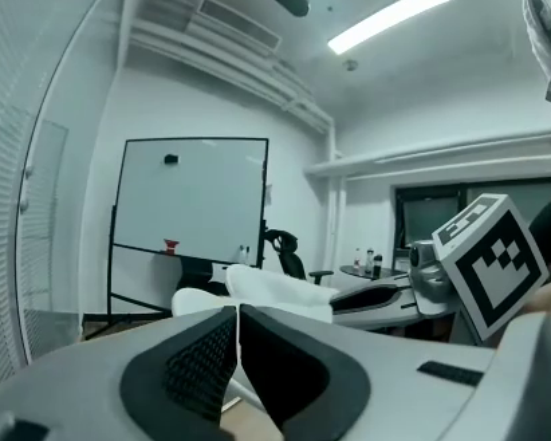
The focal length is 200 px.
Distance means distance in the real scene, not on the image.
Operator: I want to know how far point (129, 105) is from point (353, 153). Round it. Reply in plain English.
Robot: Just about 3.0 m.
Operator: how far away is point (300, 136) from the camera in this shot
Round it. Reply in plain English.
Robot: Around 3.1 m.
Operator: Need depth of point (81, 69) from the camera. Round it. Reply in plain English.
Robot: 0.5 m, roughly.
Operator: Camera-to-point (353, 153) range? Round it. Reply in plain English.
Robot: 3.0 m.
